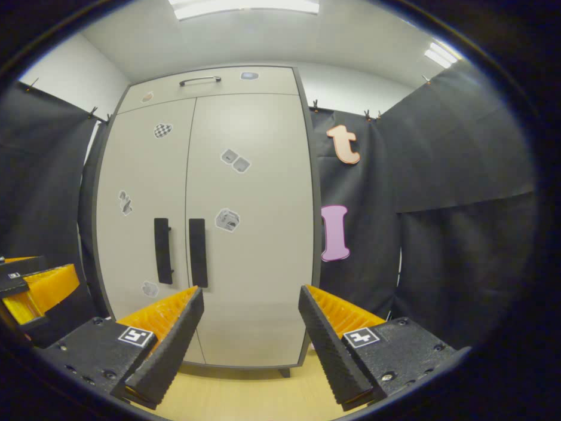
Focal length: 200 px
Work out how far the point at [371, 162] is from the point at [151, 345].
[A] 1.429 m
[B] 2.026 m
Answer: A
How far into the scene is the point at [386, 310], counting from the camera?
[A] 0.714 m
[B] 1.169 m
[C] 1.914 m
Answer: B
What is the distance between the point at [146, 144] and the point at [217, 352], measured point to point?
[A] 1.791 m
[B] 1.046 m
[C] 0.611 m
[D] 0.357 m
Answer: C
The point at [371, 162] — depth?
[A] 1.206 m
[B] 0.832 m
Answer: A
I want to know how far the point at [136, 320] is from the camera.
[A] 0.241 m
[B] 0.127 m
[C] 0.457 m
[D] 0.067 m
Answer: D
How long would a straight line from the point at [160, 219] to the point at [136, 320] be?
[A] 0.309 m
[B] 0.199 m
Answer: A
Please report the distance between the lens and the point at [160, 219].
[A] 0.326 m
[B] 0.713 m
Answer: A
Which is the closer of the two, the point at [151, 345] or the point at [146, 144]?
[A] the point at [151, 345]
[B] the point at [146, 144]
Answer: A
